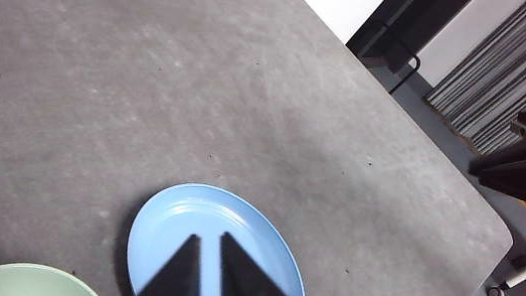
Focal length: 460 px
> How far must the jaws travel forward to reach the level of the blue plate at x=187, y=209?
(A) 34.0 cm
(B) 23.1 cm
A
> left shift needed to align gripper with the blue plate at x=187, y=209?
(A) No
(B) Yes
B
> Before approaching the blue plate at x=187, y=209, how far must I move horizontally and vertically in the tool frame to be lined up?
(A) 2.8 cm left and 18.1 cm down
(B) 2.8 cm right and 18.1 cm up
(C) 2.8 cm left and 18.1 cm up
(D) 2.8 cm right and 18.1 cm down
A
